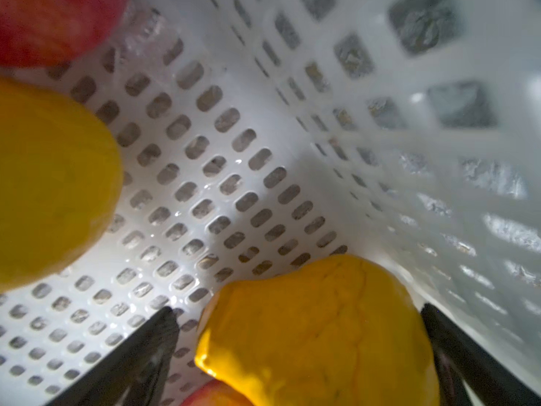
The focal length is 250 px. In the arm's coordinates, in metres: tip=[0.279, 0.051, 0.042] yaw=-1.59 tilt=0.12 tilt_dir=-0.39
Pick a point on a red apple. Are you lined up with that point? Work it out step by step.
Red apple: pixel (66, 16)
Where the gripper would land: (296, 320)
Gap right in the picture: about -0.050 m
Gap up in the picture: about 0.092 m
Picture right, in the arm's axes = (cos(yaw), sin(yaw)) = (cos(-1.59), sin(-1.59)) = (-0.019, -1.000)
Picture up, in the arm's axes = (-sin(yaw), cos(yaw)) = (1.000, -0.019)
Move = gap right * picture right + gap up * picture up = -0.050 * (-0.019, -1.000) + 0.092 * (1.000, -0.019) = (0.093, 0.048) m
Goal = tip + move = (0.279, 0.051) + (0.093, 0.048) = (0.372, 0.099) m
Distance to move = sqrt(0.093^2 + 0.048^2) = 0.105 m
Lined up (within 0.02 m)? 0.105 >= 0.02, so no
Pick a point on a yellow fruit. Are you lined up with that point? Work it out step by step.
Yellow fruit: pixel (313, 336)
Where the gripper would land: (296, 320)
Gap right in the picture: about 0.005 m
Gap up in the picture: about 0.006 m, after correcting for the viewing angle (in raw pixels, the point is below the landing spot)
Picture right, in the arm's axes = (cos(yaw), sin(yaw)) = (cos(-1.59), sin(-1.59)) = (-0.019, -1.000)
Picture up, in the arm's axes = (-sin(yaw), cos(yaw)) = (1.000, -0.019)
Move = gap right * picture right + gap up * picture up = 0.005 * (-0.019, -1.000) + 0.006 * (1.000, -0.019) = (0.006, -0.005) m
Goal = tip + move = (0.279, 0.051) + (0.006, -0.005) = (0.285, 0.046) m
Distance to move = sqrt(0.006^2 + (-0.005)^2) = 0.008 m
Lined up (within 0.02 m)? 0.008 < 0.02, so yes
